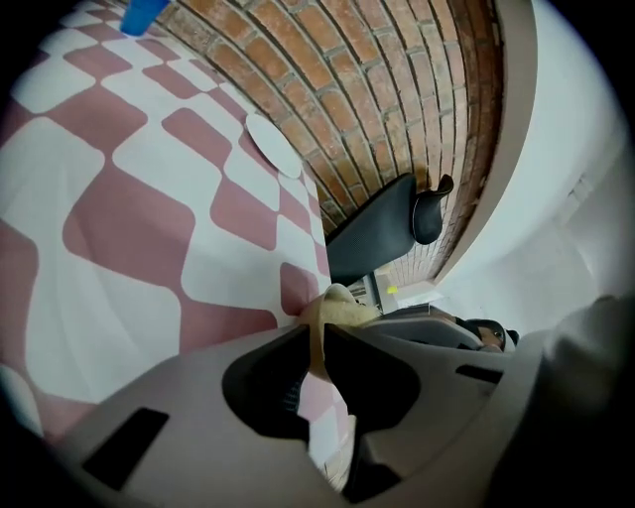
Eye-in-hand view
**Question:** Next, the distance between point 237,290 and point 347,221. Answer in cm.
**Answer:** That's roughly 35.7 cm.

**Question:** What is the distance between the camera and point 237,290 in cm?
**Answer:** The depth is 12.0 cm.

**Question:** Where along the depth axis is point 435,338, counting from the camera in cm?
**Answer:** Looks like 9.1 cm.

**Question:** Tell me the distance between point 413,302 and point 435,338. Answer in cm.
**Answer:** Close to 291.7 cm.

